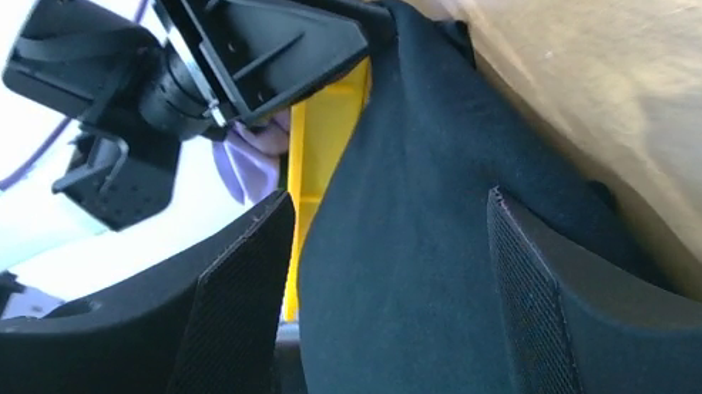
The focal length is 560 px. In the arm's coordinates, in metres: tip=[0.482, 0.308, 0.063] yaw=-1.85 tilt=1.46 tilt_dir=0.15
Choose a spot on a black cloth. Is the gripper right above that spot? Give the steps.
Black cloth: at (405, 357)
Spot straight below the gripper: (555, 202)
Offset right in the picture: about -0.070 m
Offset up in the picture: about -0.049 m
Picture right, in the arm's axes = (cos(yaw), sin(yaw)) = (cos(-1.85), sin(-1.85)) = (-0.276, -0.961)
Picture up, in the arm's axes = (-sin(yaw), cos(yaw)) = (0.961, -0.276)
Move = offset right * picture right + offset up * picture up = -0.070 * (-0.276, -0.961) + (-0.049) * (0.961, -0.276) = (-0.028, 0.081) m
New position = tip + move = (0.482, 0.308) + (-0.028, 0.081) = (0.454, 0.389) m
Distance to move = sqrt((-0.028)^2 + 0.081^2) = 0.086 m
Lined up (within 0.02 m)? 0.086 >= 0.02, so no
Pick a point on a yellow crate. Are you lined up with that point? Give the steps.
Yellow crate: at (323, 121)
Spot straight below the gripper: (555, 202)
Offset right in the picture: about -0.333 m
Offset up in the picture: about 0.113 m
Picture right, in the arm's axes = (cos(yaw), sin(yaw)) = (cos(-1.85), sin(-1.85)) = (-0.276, -0.961)
Picture up, in the arm's axes = (-sin(yaw), cos(yaw)) = (0.961, -0.276)
Move = offset right * picture right + offset up * picture up = -0.333 * (-0.276, -0.961) + 0.113 * (0.961, -0.276) = (0.201, 0.289) m
New position = tip + move = (0.482, 0.308) + (0.201, 0.289) = (0.683, 0.597) m
Distance to move = sqrt(0.201^2 + 0.289^2) = 0.352 m
Lined up (within 0.02 m)? 0.352 >= 0.02, so no
